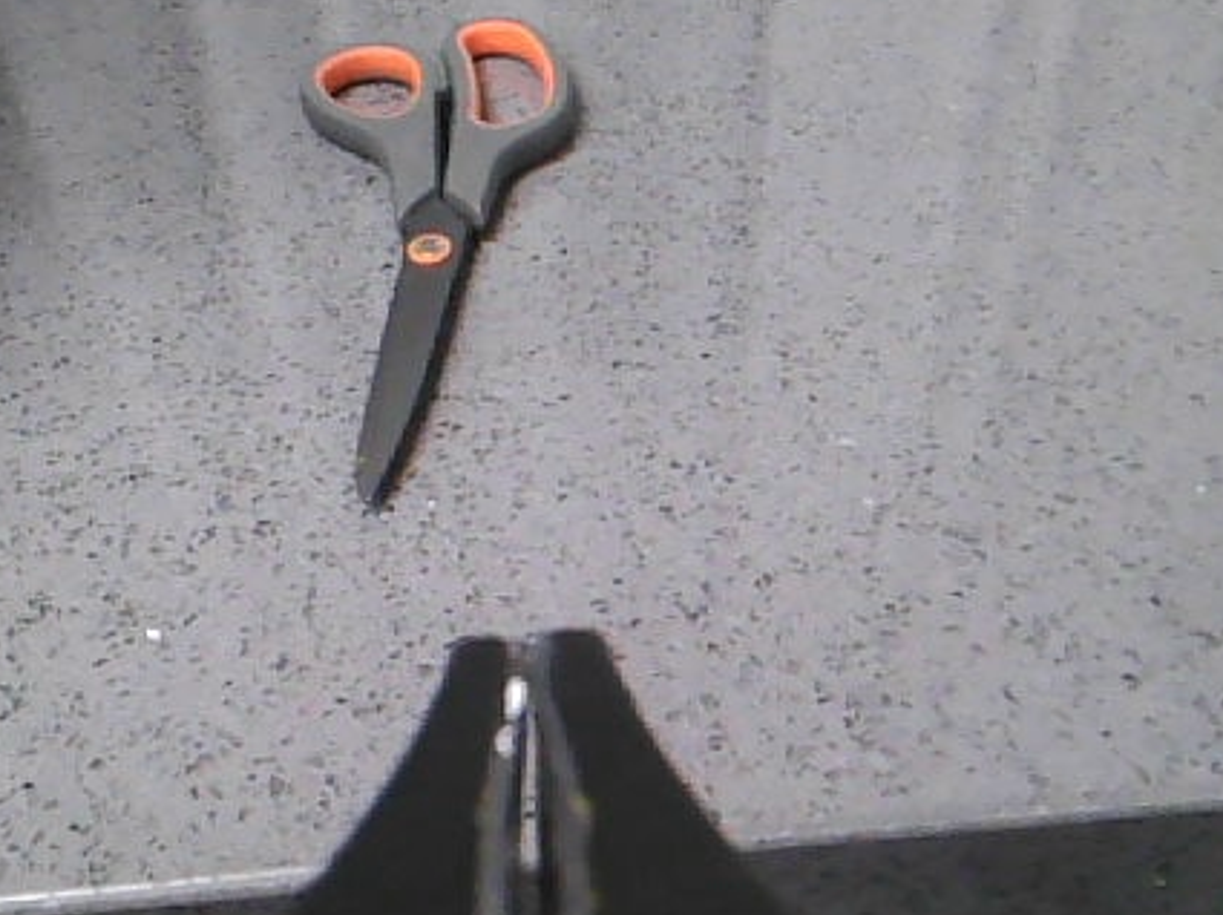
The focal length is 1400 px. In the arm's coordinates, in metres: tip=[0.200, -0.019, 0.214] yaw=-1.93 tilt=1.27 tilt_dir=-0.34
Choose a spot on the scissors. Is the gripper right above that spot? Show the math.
Scissors: pixel (441, 139)
Spot straight below the gripper: below the image
Offset right in the image ≈ -0.026 m
Offset up in the image ≈ 0.268 m
Image right, in the arm's axes = (cos(yaw), sin(yaw)) = (cos(-1.93), sin(-1.93)) = (-0.352, -0.936)
Image up, in the arm's axes = (-sin(yaw), cos(yaw)) = (0.936, -0.352)
Move = offset right * image right + offset up * image up = -0.026 * (-0.352, -0.936) + 0.268 * (0.936, -0.352) = (0.260, -0.070) m
Target = tip + move = (0.200, -0.019) + (0.260, -0.070) = (0.460, -0.089) m
Distance to move = sqrt(0.260^2 + (-0.070)^2) = 0.269 m
Lined up (within 0.02 m)? 0.269 >= 0.02, so no
